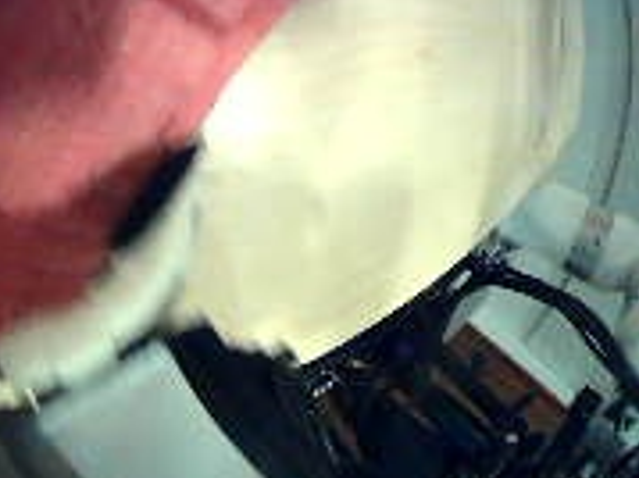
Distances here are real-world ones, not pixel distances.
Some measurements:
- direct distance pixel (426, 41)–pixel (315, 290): 11.1 cm
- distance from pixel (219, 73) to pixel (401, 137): 7.5 cm
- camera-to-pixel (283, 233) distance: 9.2 cm
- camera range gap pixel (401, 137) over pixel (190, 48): 5.6 cm
